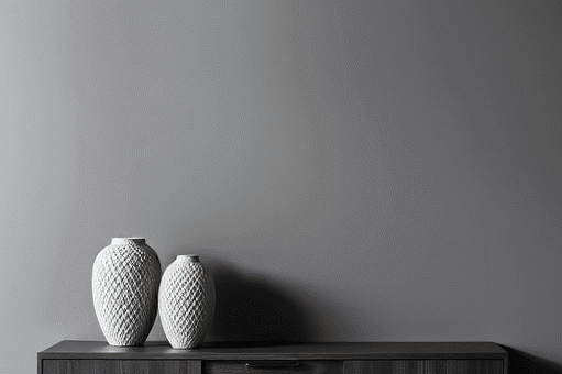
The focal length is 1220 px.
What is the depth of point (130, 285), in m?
3.529
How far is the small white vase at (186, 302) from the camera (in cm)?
353.7
